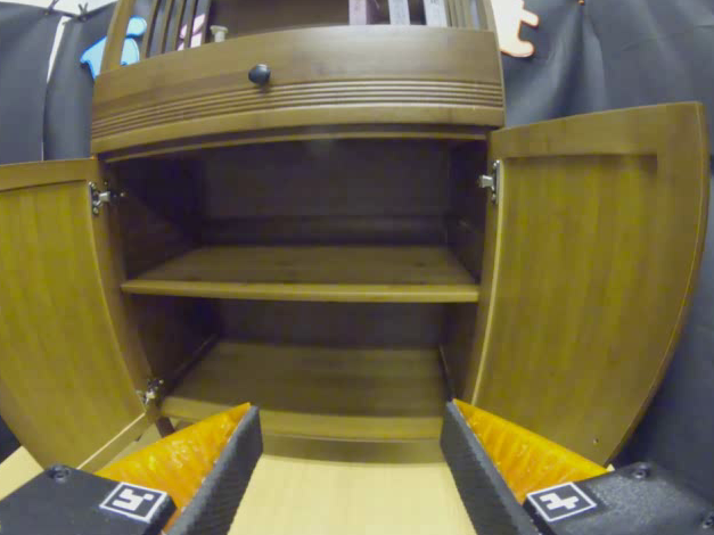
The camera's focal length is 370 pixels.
Let me know the depth of the drawer knob at x=259, y=74. [cm] Return JSON. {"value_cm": 36.4}
Less than 80 cm from the camera: is that where the brown shoe cabinet at x=302, y=84 is? Return JSON. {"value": true}
Is the distance from the camera to the spot at pixel x=220, y=487 greater than the distance to the spot at pixel x=363, y=404? Return JSON. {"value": false}
